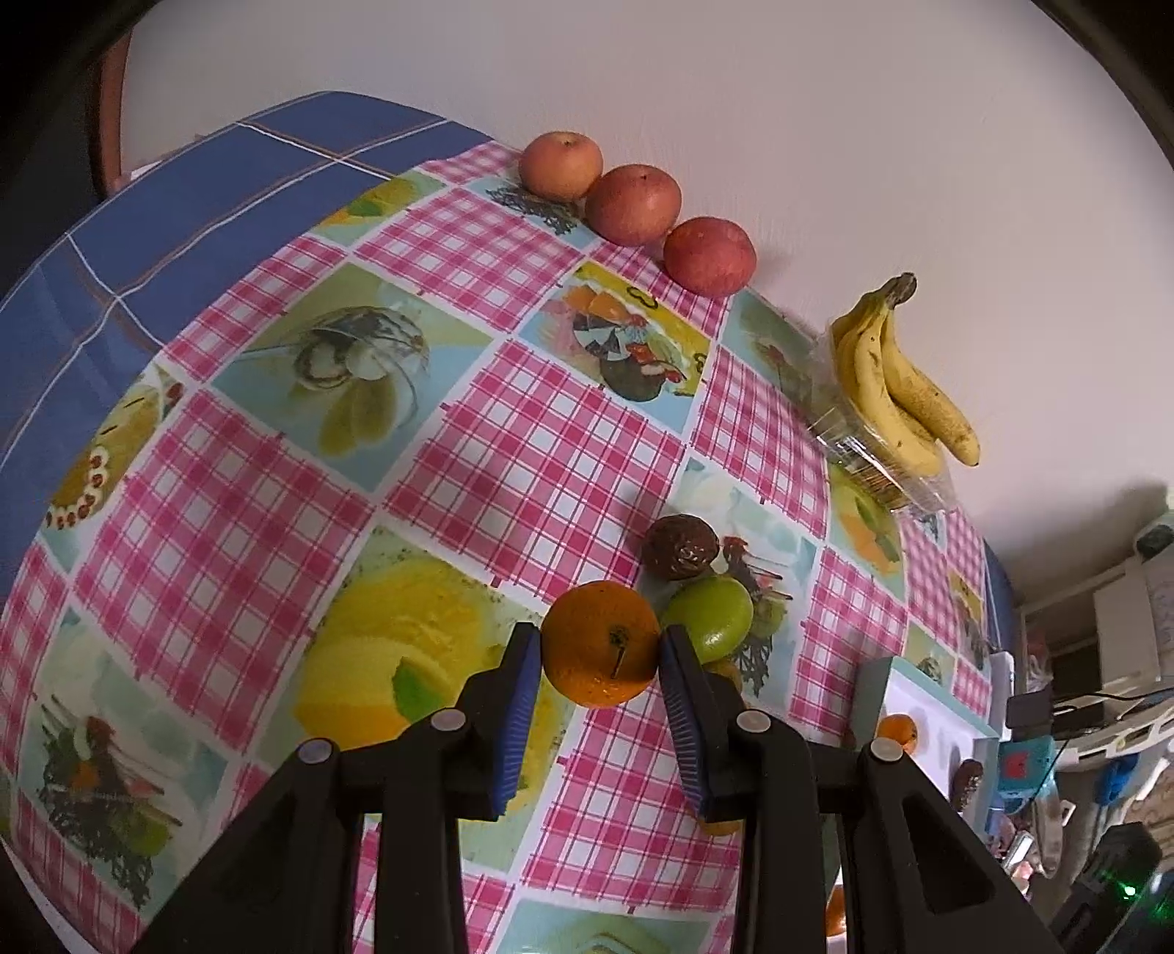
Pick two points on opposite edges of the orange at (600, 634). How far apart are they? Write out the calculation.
True size ≈ 3.6 cm
Edge pixels: (600, 581), (600, 707)
Size in pixels = 707 − 581 = 126 px
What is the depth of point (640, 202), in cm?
29.7
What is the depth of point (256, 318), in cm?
18.2
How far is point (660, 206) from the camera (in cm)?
30.1
